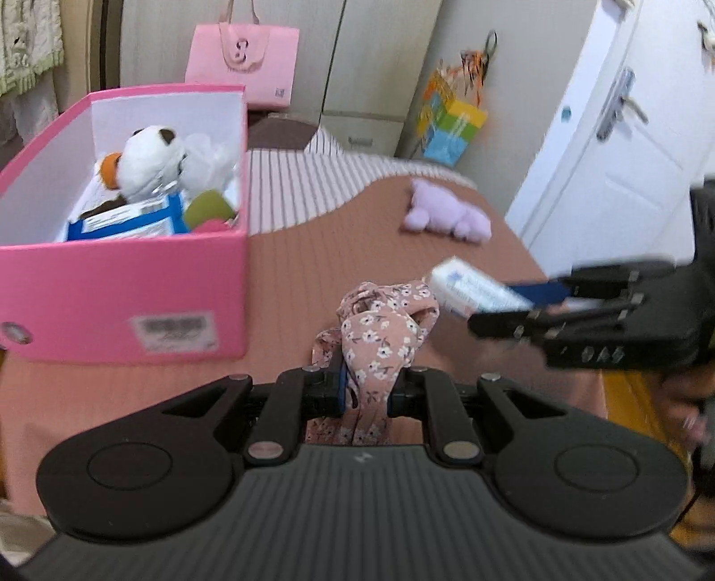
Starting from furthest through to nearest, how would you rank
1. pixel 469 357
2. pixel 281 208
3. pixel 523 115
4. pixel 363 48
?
1. pixel 363 48
2. pixel 523 115
3. pixel 281 208
4. pixel 469 357

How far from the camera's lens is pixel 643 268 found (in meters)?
0.176

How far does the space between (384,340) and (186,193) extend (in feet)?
0.884

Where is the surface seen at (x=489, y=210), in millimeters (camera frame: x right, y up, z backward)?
(198, 102, -487)

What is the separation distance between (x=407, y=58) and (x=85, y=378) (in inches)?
49.24

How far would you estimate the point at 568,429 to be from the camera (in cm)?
6.0

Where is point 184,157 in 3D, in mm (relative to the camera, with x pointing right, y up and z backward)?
(-179, 120, -289)

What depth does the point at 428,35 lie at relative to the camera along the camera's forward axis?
953 mm

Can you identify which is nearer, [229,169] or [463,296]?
[463,296]

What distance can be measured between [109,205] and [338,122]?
1.002 metres

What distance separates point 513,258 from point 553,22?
0.650m

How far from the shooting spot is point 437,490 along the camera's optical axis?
4.8cm

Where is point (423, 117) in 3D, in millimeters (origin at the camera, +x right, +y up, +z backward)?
(190, 489, -937)

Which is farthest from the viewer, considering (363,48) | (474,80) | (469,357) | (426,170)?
(363,48)

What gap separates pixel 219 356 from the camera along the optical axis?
20.3 centimetres

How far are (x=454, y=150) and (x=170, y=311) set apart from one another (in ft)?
2.853

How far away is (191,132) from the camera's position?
335 mm

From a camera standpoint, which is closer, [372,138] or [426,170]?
[426,170]

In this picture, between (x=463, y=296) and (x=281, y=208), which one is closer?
(x=463, y=296)

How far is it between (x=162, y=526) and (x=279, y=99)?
97.6 centimetres

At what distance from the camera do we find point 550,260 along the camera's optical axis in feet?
3.103

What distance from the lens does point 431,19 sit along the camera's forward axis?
90.7 cm

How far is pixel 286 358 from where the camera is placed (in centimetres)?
22.5
